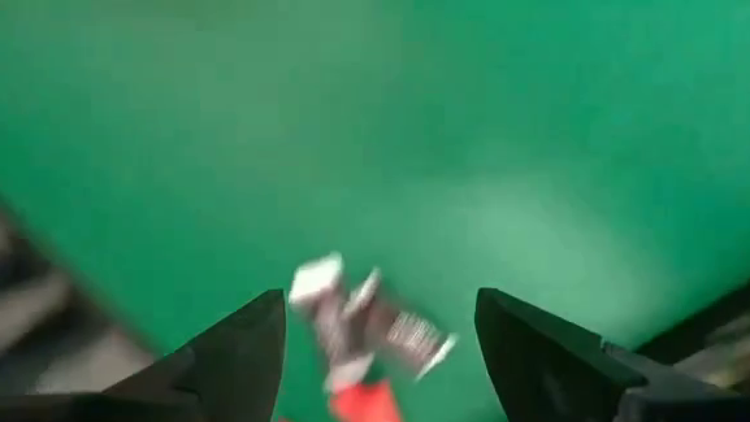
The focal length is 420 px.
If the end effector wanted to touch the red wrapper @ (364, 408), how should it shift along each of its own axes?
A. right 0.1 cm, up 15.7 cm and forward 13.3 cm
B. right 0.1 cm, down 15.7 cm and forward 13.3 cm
B. right 0.1 cm, down 15.7 cm and forward 13.3 cm
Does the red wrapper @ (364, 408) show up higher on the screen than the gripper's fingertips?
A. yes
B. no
B. no
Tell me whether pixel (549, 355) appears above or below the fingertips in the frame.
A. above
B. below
B. below
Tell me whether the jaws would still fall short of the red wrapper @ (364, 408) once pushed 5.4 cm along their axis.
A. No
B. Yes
B. Yes
